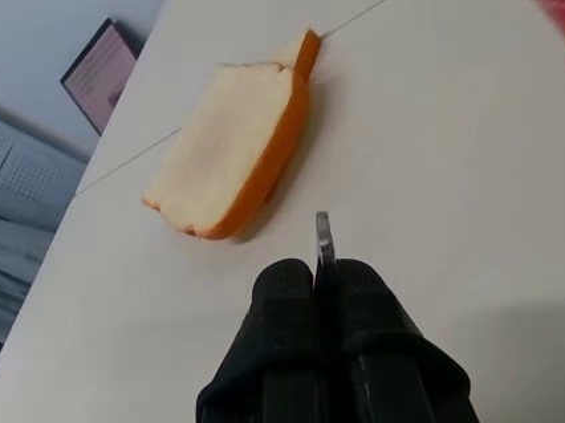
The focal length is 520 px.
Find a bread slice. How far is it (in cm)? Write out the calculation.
Position in the image: (230, 155)
Endpoints: (185, 231), (280, 66)
Span in pixels = sqrt((280 - 185)^2 + (231 - 66)^2) = 190 px
Actual span ≈ 10.4 cm
Depth = focal length * actual span / span in pixels = 520 * 10.4 / 190 = 28.5 cm
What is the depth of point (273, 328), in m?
0.069
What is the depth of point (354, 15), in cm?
28.8
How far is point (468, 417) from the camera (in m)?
0.062
